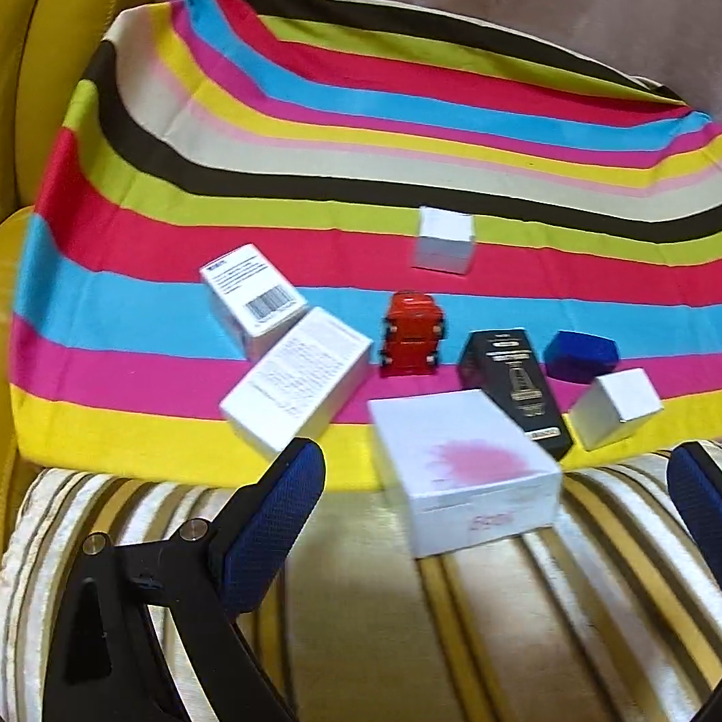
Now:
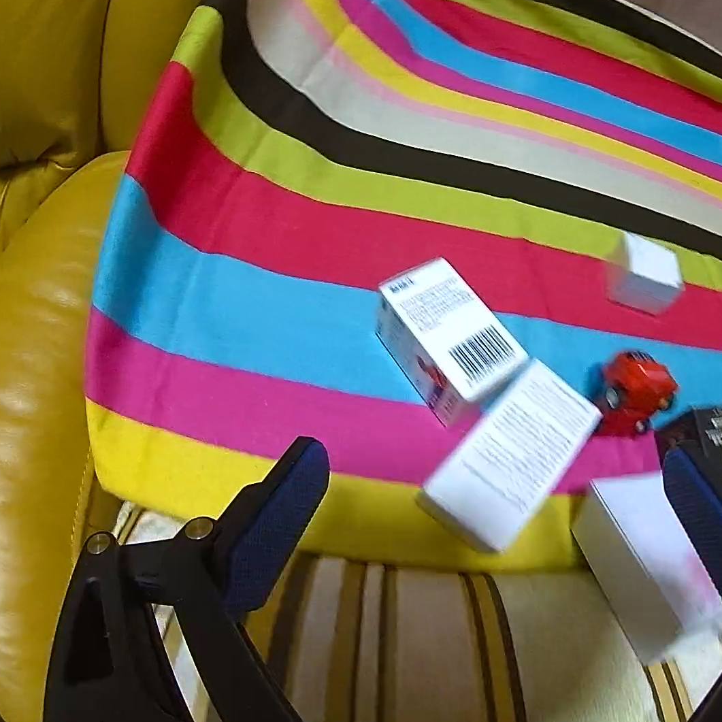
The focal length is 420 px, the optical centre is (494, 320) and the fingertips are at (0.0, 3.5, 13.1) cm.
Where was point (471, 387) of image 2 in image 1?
[258, 327]
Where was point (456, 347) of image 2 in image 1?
[250, 302]
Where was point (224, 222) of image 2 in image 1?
[107, 248]
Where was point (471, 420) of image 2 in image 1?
[261, 354]
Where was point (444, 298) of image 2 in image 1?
[246, 270]
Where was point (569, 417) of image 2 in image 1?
[341, 345]
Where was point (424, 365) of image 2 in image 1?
[231, 321]
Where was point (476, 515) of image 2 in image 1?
[259, 422]
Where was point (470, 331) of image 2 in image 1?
[263, 289]
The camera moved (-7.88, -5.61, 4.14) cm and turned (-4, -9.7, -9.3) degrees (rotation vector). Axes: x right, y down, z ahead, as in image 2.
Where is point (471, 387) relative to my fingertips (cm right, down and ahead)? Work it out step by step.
Same point in image 1: (258, 327)
Lens distortion: too large to triangulate
Estimated depth ≈ 17.5 cm
Right of the camera = (x − centre x) × depth ÷ focal length = (471 − 494) × 17.5 ÷ 420 = -1.0 cm
Down from the camera = (y − centre y) × depth ÷ focal length = (387 − 320) × 17.5 ÷ 420 = 2.8 cm
Offset = (right, down, depth) − fingertips = (-1.0, 2.8, 17.5) − (0.0, 3.5, 13.1) = (-1.0, -0.7, 4.4) cm
Between the fingers? no
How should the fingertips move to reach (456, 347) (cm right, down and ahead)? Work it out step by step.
Same point in image 1: (250, 302)
Lens distortion: too large to triangulate
Estimated depth ≈ 18.3 cm
Right of the camera = (x − centre x) × depth ÷ focal length = (456 − 494) × 18.3 ÷ 420 = -1.7 cm
Down from the camera = (y − centre y) × depth ÷ focal length = (347 − 320) × 18.3 ÷ 420 = 1.2 cm
Offset = (right, down, depth) − fingertips = (-1.7, 1.2, 18.3) − (0.0, 3.5, 13.1) = (-1.7, -2.3, 5.2) cm
Between the fingers? no
